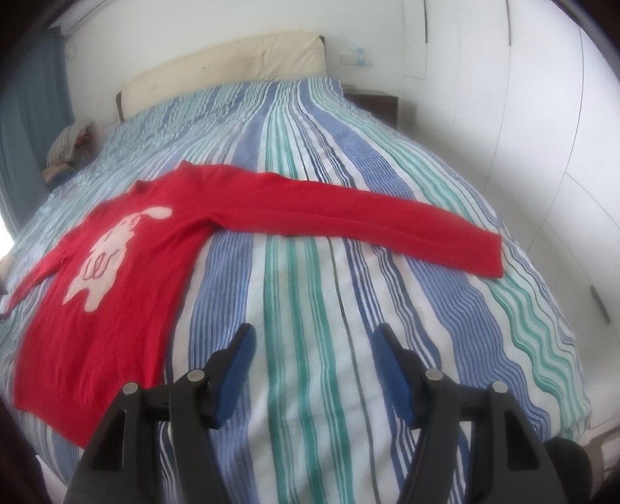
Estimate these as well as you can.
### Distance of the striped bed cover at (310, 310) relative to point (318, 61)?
66.9 in

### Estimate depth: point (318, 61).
45.6 in

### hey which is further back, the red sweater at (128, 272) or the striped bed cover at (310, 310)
the red sweater

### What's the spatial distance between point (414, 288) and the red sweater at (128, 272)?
12.1 in

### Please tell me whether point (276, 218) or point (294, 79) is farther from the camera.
point (294, 79)

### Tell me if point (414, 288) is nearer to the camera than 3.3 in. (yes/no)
no

